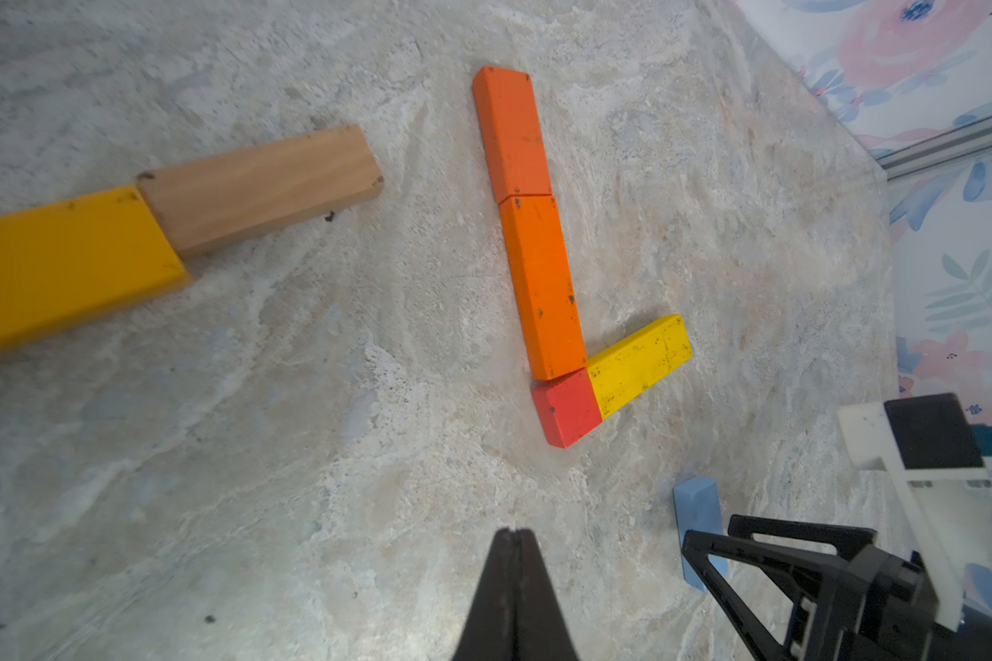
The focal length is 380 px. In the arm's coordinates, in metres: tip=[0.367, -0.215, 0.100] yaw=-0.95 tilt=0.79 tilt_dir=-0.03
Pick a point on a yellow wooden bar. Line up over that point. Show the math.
Yellow wooden bar: at (79, 257)
Spot straight below the gripper: (416, 475)
Error right in the image ≈ -0.105 m
Error up in the image ≈ 0.071 m
Image right, in the arm's axes = (cos(yaw), sin(yaw)) = (cos(-0.95), sin(-0.95)) = (0.582, -0.813)
Image up, in the arm's axes = (-sin(yaw), cos(yaw)) = (0.813, 0.582)
Move = error right · image right + error up · image up = -0.105 · (0.582, -0.813) + 0.071 · (0.813, 0.582) = (-0.003, 0.127) m
New position = tip + move = (0.367, -0.215) + (-0.003, 0.127) = (0.364, -0.088) m
Length of the move = √((-0.003)² + 0.127²) = 0.127 m
Lined up before moving (within 0.02 m)? 0.127 ≥ 0.02, so no
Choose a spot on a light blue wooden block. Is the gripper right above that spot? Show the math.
Light blue wooden block: at (698, 507)
Spot straight below the gripper: (416, 475)
Error right in the image ≈ 0.182 m
Error up in the image ≈ -0.038 m
Image right, in the arm's axes = (cos(yaw), sin(yaw)) = (cos(-0.95), sin(-0.95)) = (0.582, -0.813)
Image up, in the arm's axes = (-sin(yaw), cos(yaw)) = (0.813, 0.582)
Move = error right · image right + error up · image up = 0.182 · (0.582, -0.813) + (-0.038) · (0.813, 0.582) = (0.075, -0.170) m
New position = tip + move = (0.367, -0.215) + (0.075, -0.170) = (0.442, -0.385) m
Length of the move = √(0.075² + (-0.170)²) = 0.186 m
Lined up (within 0.02 m)? 0.186 ≥ 0.02, so no
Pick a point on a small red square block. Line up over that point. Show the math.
Small red square block: at (566, 402)
Spot straight below the gripper: (416, 475)
Error right in the image ≈ 0.072 m
Error up in the image ≈ 0.028 m
Image right, in the arm's axes = (cos(yaw), sin(yaw)) = (cos(-0.95), sin(-0.95)) = (0.582, -0.813)
Image up, in the arm's axes = (-sin(yaw), cos(yaw)) = (0.813, 0.582)
Move = error right · image right + error up · image up = 0.072 · (0.582, -0.813) + 0.028 · (0.813, 0.582) = (0.065, -0.042) m
New position = tip + move = (0.367, -0.215) + (0.065, -0.042) = (0.432, -0.257) m
Length of the move = √(0.065² + (-0.042)²) = 0.077 m
Lined up before moving (within 0.02 m)? 0.077 ≥ 0.02, so no
